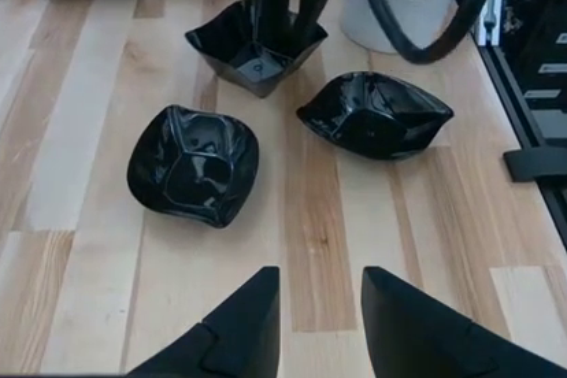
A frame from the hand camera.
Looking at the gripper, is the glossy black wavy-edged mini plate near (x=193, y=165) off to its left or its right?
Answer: left
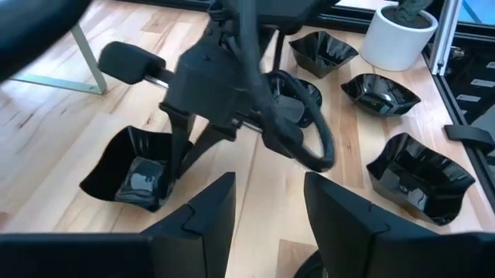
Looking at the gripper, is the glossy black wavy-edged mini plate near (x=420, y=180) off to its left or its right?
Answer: right
